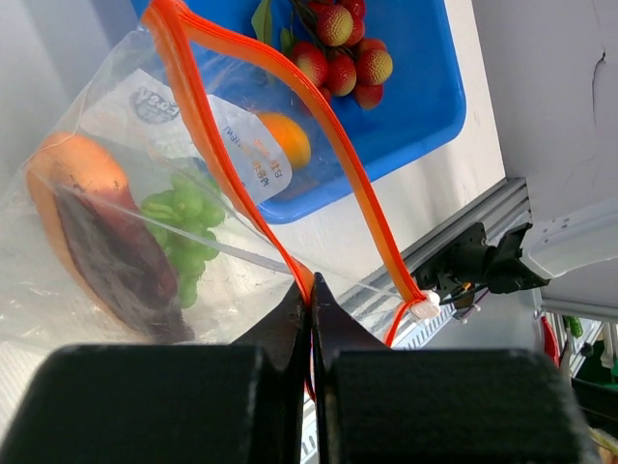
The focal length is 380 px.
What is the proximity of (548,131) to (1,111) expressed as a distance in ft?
2.695

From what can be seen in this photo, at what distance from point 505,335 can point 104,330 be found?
71.6 centimetres

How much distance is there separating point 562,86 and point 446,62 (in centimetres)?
40.7

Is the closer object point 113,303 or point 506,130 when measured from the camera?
point 113,303

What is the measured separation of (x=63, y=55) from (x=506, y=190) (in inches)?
29.04

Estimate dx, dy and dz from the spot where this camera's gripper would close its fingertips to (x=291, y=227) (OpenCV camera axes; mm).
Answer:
(-22, -26, 280)

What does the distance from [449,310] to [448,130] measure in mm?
333

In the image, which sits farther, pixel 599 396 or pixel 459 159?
pixel 599 396

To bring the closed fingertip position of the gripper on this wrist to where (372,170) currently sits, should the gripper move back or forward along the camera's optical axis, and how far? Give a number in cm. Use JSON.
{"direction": "forward", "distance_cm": 18.4}

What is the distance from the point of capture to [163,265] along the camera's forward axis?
328 mm

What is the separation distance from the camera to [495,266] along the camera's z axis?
1.806 ft

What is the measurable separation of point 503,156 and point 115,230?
2.526 feet

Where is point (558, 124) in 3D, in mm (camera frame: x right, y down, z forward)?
(462, -208, 701)

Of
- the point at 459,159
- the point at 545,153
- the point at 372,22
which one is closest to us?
the point at 372,22

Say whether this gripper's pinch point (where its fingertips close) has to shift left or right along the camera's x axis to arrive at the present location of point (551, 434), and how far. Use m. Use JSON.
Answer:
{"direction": "right", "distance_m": 0.021}

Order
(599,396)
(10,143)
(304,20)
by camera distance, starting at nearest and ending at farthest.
(10,143), (304,20), (599,396)

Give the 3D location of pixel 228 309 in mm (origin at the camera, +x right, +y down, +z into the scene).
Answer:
(-85, 75, 380)

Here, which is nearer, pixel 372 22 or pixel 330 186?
pixel 330 186

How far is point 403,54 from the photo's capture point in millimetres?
435

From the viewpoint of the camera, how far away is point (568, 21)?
2.063 ft

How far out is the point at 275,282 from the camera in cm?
41.3

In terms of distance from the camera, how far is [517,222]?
773mm

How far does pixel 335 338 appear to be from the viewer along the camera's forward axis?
0.277ft

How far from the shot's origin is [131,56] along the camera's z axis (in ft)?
1.012

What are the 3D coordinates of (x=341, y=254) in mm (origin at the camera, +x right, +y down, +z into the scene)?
(36, 25, 478)

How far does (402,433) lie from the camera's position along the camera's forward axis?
3.0 centimetres

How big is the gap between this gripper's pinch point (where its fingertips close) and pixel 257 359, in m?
0.112
